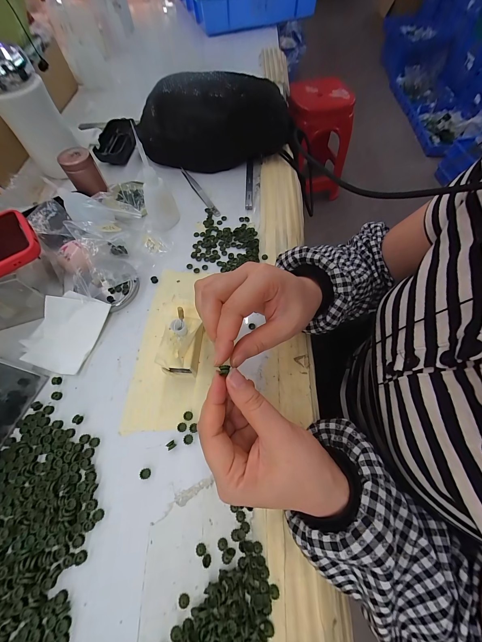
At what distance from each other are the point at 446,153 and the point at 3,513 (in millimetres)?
2442

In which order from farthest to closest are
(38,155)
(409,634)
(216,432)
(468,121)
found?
1. (468,121)
2. (38,155)
3. (409,634)
4. (216,432)

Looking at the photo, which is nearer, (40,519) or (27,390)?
(40,519)

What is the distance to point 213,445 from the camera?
0.538 feet

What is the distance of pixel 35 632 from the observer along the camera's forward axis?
0.177 m

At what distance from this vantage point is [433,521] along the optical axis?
7.79 inches

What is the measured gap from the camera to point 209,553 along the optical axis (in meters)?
0.198

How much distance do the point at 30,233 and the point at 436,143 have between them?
2.345 m

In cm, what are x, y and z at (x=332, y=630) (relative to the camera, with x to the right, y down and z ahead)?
(6.7, 22.8, 17.5)

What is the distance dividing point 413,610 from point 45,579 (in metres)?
0.288

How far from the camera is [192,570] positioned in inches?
7.64

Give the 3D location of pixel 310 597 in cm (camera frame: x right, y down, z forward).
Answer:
(5.3, 21.1, 18.1)

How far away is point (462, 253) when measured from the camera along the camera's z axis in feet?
0.654

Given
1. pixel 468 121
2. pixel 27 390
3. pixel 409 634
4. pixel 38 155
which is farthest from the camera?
pixel 468 121

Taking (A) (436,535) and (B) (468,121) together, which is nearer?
(A) (436,535)

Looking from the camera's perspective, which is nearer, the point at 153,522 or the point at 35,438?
the point at 153,522

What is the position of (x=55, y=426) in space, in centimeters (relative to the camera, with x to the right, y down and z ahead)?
(-18.7, 10.6, 23.9)

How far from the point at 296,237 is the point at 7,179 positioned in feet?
1.622

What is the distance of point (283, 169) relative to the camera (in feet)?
1.345

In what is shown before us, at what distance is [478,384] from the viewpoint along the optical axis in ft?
0.531

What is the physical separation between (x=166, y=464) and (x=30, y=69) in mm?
522

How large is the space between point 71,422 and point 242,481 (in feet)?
0.621

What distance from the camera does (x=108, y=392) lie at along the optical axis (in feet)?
0.842
